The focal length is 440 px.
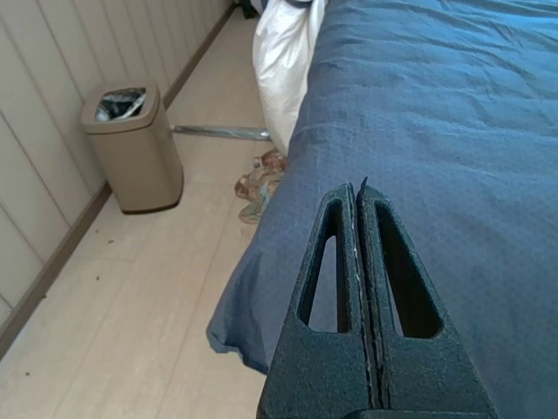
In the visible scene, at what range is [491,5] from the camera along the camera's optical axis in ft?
2.101

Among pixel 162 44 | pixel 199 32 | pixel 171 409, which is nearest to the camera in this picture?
pixel 171 409

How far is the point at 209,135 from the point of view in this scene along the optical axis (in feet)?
4.562

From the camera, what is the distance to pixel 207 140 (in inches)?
54.32

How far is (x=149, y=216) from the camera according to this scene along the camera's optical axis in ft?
3.804

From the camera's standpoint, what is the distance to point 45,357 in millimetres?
915

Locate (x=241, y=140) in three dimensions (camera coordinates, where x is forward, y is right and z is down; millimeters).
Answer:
(1361, -111, -211)

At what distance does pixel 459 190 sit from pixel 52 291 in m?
0.948

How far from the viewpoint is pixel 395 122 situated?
0.433 meters

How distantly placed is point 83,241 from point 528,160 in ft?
3.342

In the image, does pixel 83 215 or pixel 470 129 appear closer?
pixel 470 129

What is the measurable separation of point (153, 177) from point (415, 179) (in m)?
0.849

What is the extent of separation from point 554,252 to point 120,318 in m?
0.853

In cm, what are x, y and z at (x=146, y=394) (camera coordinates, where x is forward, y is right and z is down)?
(83.2, -24.4, 34.3)

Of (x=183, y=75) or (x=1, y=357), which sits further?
(x=183, y=75)

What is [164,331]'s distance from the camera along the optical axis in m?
0.917

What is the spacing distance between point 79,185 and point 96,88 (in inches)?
9.89

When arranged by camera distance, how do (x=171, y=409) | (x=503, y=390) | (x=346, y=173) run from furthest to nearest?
(x=171, y=409)
(x=346, y=173)
(x=503, y=390)

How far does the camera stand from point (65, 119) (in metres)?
1.061

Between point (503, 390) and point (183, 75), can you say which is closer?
point (503, 390)

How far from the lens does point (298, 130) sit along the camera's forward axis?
1.658ft

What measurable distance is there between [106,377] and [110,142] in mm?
503

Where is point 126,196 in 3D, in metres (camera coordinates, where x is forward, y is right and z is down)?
(1.133, -0.378, -0.032)
